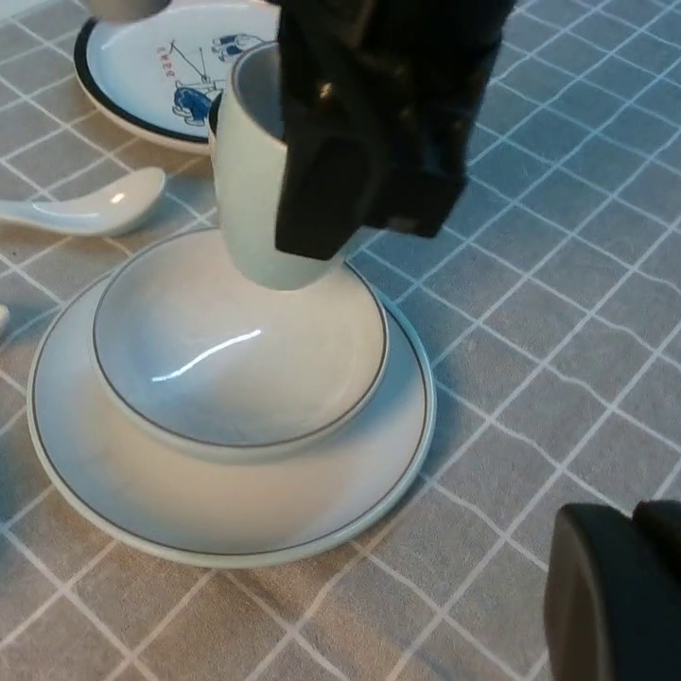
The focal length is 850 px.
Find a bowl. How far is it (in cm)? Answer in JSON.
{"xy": [242, 362], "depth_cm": 40.5}
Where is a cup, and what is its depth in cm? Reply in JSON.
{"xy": [246, 148], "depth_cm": 29.3}
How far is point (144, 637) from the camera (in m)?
0.33
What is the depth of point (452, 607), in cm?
34.3
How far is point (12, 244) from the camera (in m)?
0.46
